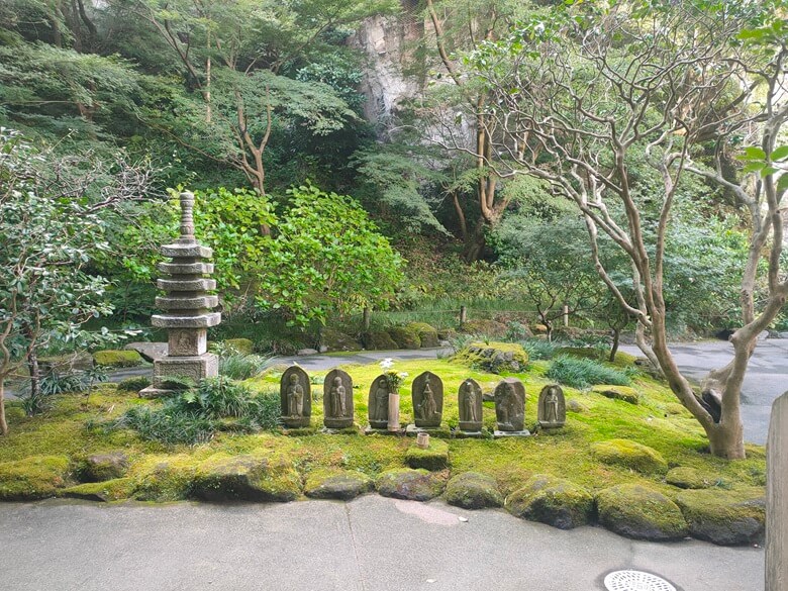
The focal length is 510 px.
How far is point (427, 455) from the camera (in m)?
4.520
